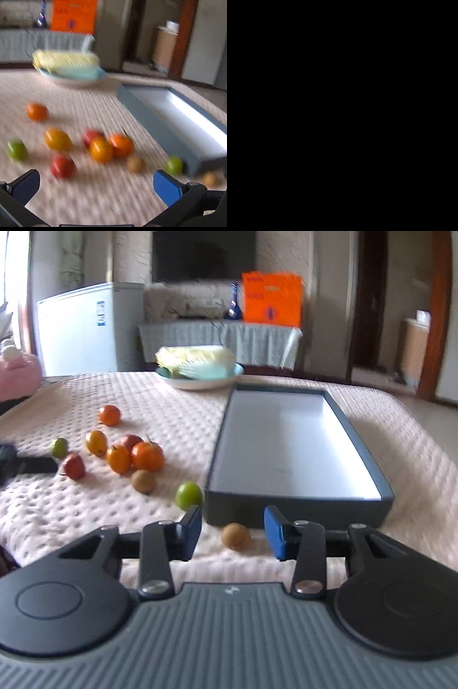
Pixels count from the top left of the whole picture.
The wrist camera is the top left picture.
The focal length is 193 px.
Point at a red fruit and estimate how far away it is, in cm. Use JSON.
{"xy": [63, 166], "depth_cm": 22.6}
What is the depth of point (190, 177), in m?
0.260
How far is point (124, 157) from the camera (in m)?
0.283
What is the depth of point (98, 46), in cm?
217.7
